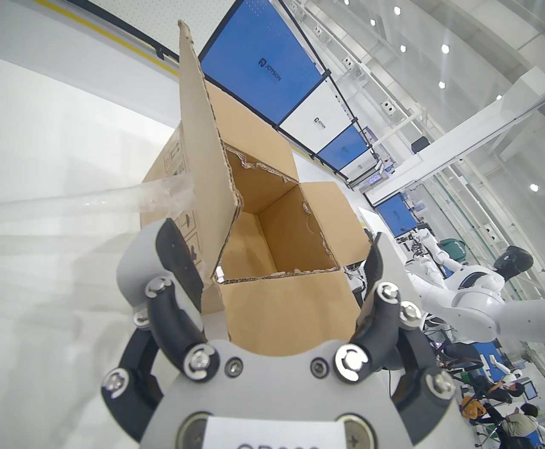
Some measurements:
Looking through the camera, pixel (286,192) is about 51 centimeters away.
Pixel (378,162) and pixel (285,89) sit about 409 centimeters from each other.
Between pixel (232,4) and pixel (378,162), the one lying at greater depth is pixel (378,162).
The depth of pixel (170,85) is 180 centimeters.
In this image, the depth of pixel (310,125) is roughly 352 centimeters.
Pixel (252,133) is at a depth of 42 centimeters.
